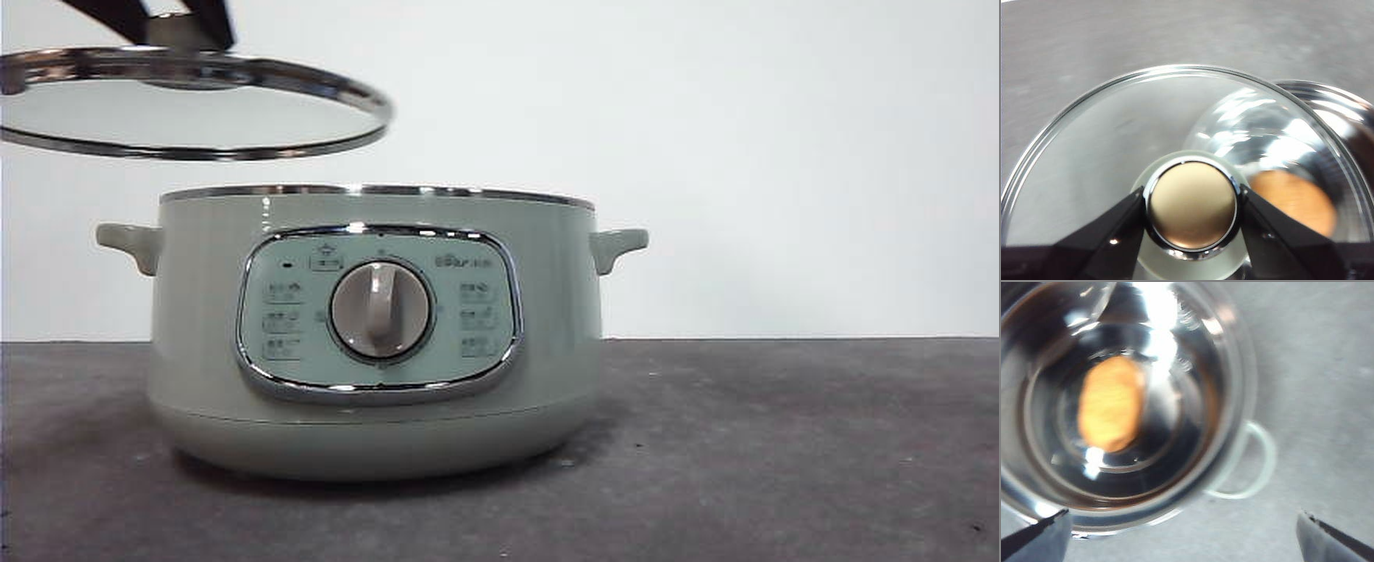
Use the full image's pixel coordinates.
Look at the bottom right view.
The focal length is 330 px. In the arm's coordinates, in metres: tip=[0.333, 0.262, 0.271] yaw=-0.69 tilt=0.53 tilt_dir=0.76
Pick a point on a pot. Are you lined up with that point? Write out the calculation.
Pot: at (1239, 369)
Where the gripper would land: (1177, 512)
Offset right in the picture ≈ 0.050 m
Offset up in the picture ≈ 0.120 m
Picture right, in the arm's axes = (cos(yaw), sin(yaw)) = (cos(-0.69), sin(-0.69)) = (0.771, -0.637)
Picture up, in the arm's axes = (-sin(yaw), cos(yaw)) = (0.637, 0.771)
Move = offset right × picture right + offset up × picture up = 0.050 × (0.771, -0.637) + 0.120 × (0.637, 0.771) = (0.115, 0.061) m
Goal = tip + move = (0.333, 0.262) + (0.115, 0.061) = (0.448, 0.323) m
Distance to move = √(0.115² + 0.061²) = 0.130 m
Lined up (within 0.02 m)? 0.130 ≥ 0.02, so no
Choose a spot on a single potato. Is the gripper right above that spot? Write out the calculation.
Single potato: at (1113, 401)
Where the gripper would land: (1177, 512)
Offset right in the picture ≈ -0.057 m
Offset up in the picture ≈ 0.094 m
Picture right, in the arm's axes = (cos(yaw), sin(yaw)) = (cos(-0.69), sin(-0.69)) = (0.771, -0.637)
Picture up, in the arm's axes = (-sin(yaw), cos(yaw)) = (0.637, 0.771)
Move = offset right × picture right + offset up × picture up = -0.057 × (0.771, -0.637) + 0.094 × (0.637, 0.771) = (0.016, 0.109) m
Goal = tip + move = (0.333, 0.262) + (0.016, 0.109) = (0.349, 0.371) m
Distance to move = √(0.016² + 0.109²) = 0.110 m
Lined up (within 0.02 m)? 0.110 ≥ 0.02, so no
